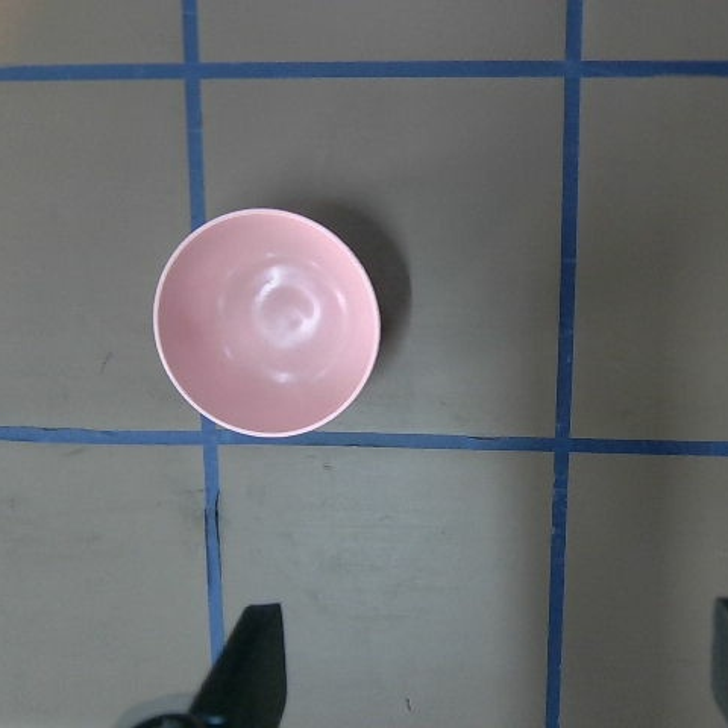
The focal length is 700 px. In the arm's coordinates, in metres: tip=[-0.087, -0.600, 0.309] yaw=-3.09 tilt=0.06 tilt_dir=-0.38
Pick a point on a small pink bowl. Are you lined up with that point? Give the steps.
Small pink bowl: at (267, 314)
Where the gripper would land: (486, 411)
Offset right in the image ~ -0.141 m
Offset up in the image ~ 0.068 m
Image right, in the arm's axes = (cos(yaw), sin(yaw)) = (cos(-3.09), sin(-3.09)) = (-0.999, -0.052)
Image up, in the arm's axes = (-sin(yaw), cos(yaw)) = (0.052, -0.999)
Move = offset right * image right + offset up * image up = -0.141 * (-0.999, -0.052) + 0.068 * (0.052, -0.999) = (0.144, -0.061) m
Target = tip + move = (-0.087, -0.600) + (0.144, -0.061) = (0.057, -0.661) m
Distance to move = sqrt(0.144**2 + (-0.061)**2) = 0.156 m
Lined up (within 0.02 m)? 0.156 >= 0.02, so no
